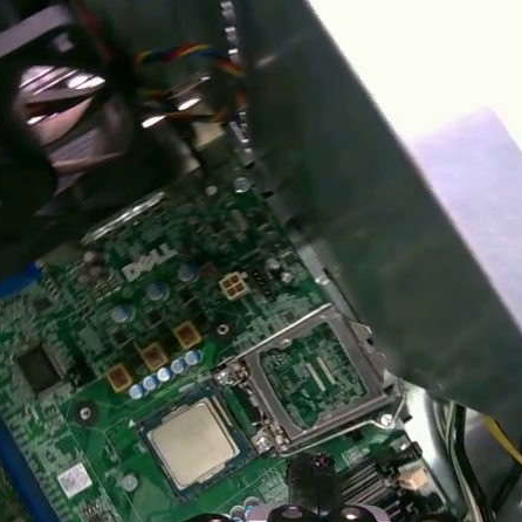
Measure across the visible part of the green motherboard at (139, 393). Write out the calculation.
Real size ≈ 15.9 cm
Edges: (26, 458), (321, 290)
Apparent size = √((321 − 26)² + (458 − 290)²) = 339 px
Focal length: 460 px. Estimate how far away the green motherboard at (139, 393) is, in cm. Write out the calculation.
Depth = focal length × real size ÷ apparent size = 460 × 15.9 ÷ 339 = 21.6 cm
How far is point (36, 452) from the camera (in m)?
0.214
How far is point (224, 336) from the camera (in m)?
0.221
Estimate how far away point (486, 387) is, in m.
0.115
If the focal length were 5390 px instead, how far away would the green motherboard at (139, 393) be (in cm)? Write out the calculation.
Depth = focal length × real size ÷ apparent size = 5390 × 15.9 ÷ 339 = 252.8 cm
